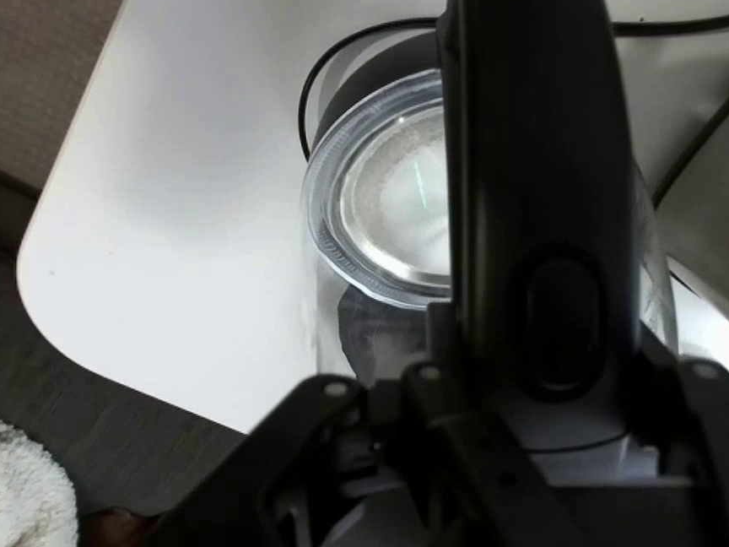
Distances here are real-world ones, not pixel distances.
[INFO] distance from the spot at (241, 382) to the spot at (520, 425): 14.9 inches
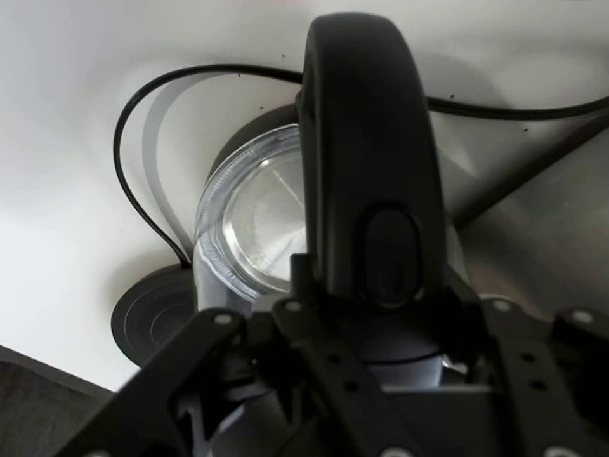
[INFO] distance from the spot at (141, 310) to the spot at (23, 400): 29.0 inches
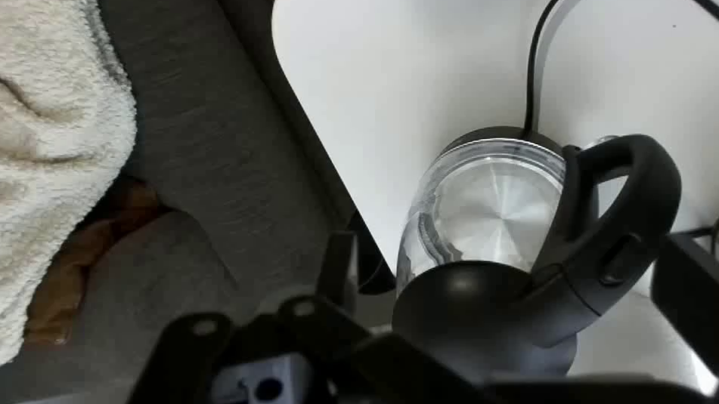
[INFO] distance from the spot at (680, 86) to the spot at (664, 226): 6.7 inches
